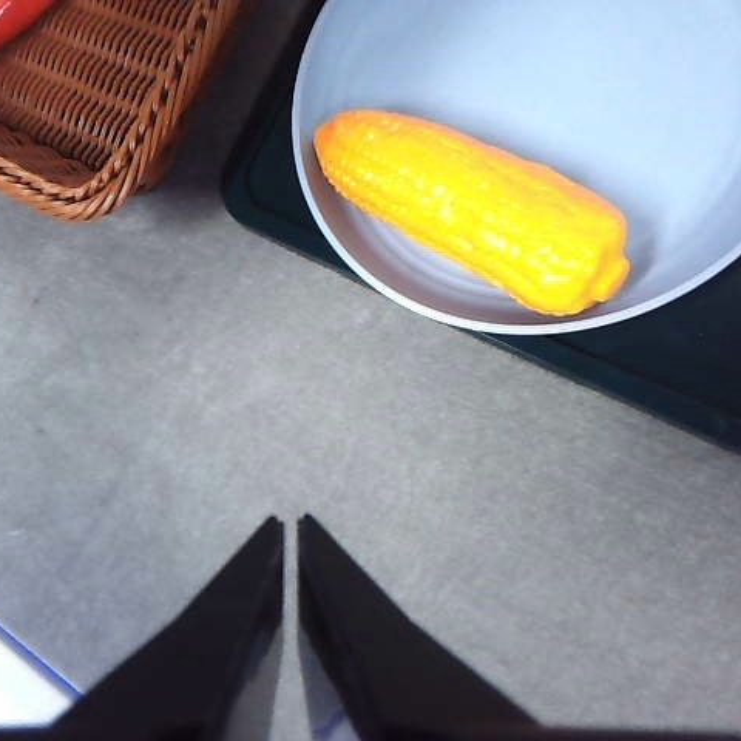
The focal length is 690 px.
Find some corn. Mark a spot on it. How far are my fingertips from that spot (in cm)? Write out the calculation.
Where the fingertips would meet: at (292, 535), depth ≈ 12.3 cm
Corn: at (519, 224), depth ≈ 25.0 cm
Ahead = object depth - fingertip depth = 25.0 - 12.3 = 12.7 cm
Right of the fingertips ≈ 8.2 cm
Down from the fingertips ≈ -8.1 cm
Total distance = √(ahead² + right² + down²) = √(12.7² + 8.2² + (-8.1)²) = 17.2 cm
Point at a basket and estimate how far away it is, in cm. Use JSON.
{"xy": [67, 119], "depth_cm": 36.4}
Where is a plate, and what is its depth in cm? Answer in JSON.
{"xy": [636, 96], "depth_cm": 28.5}
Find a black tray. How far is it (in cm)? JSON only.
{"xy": [687, 362], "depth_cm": 26.3}
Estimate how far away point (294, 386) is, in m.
0.313
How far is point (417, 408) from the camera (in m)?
0.295
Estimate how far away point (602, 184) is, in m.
0.283
